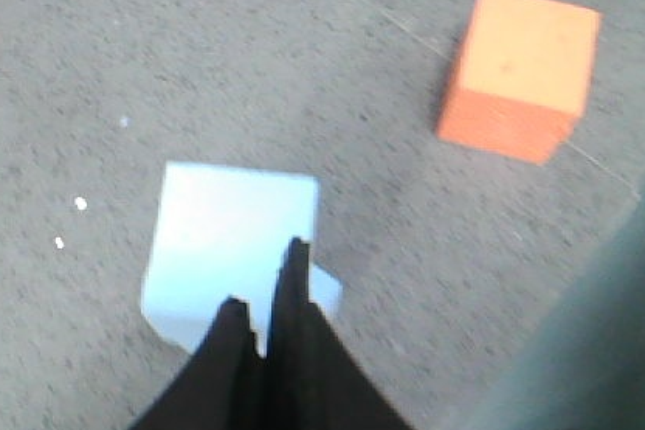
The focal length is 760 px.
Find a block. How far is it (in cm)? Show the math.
Pixel: (518, 86)
Edges: (460, 59), (587, 92)
Apparent span = sqrt((587 - 460)^2 + (92 - 59)^2) = 131 px
Actual span: about 6.2 cm
Depth = focal length * actual span / apparent span = 760 * 6.2 / 131 = 36.0 cm
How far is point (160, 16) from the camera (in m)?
0.464
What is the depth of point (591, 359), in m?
1.051
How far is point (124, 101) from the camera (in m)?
0.442
